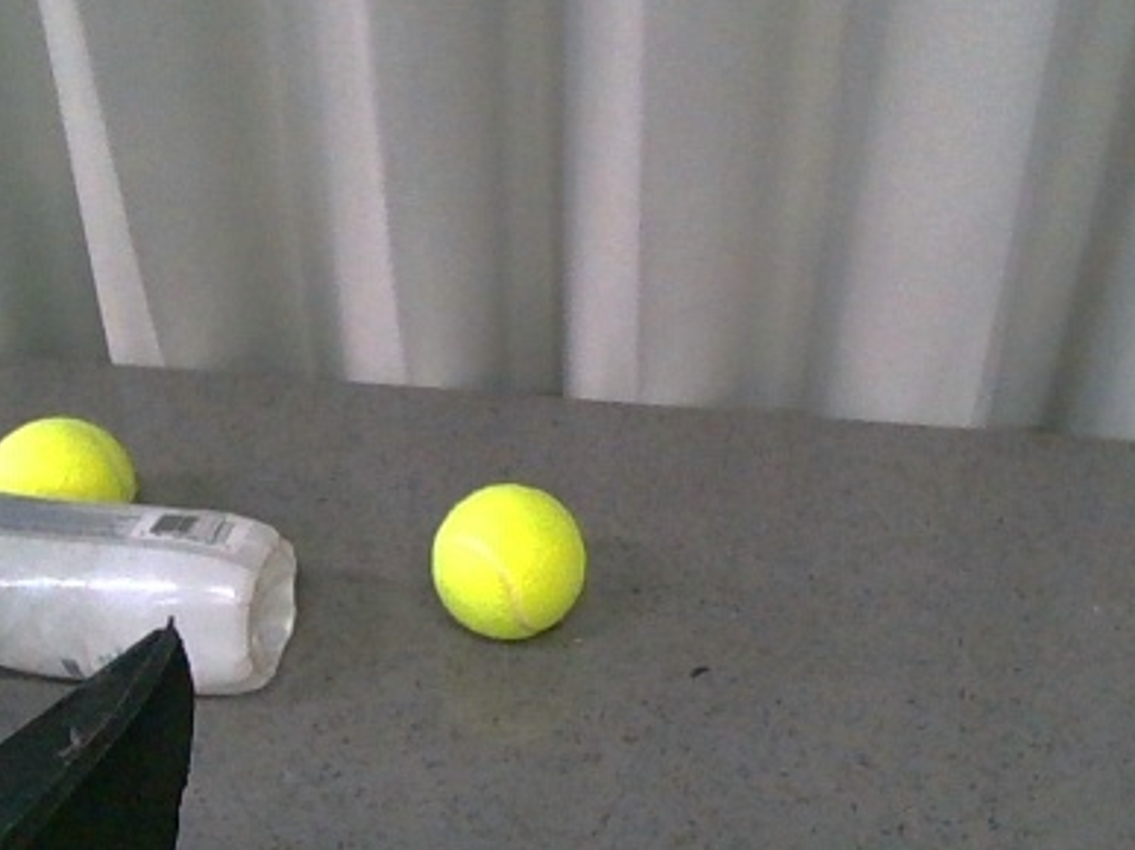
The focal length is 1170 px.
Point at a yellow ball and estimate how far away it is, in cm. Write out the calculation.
Position in the image: (508, 549)
Edge pixels: (432, 561), (585, 561)
Size in the image = 585 − 432 = 153 px
Real size ≈ 6.7 cm
Depth = focal length × real size / size in the image = 1170 × 6.7 / 153 = 51.2 cm
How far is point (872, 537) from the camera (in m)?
0.606
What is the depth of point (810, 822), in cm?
44.2
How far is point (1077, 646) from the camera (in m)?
0.531
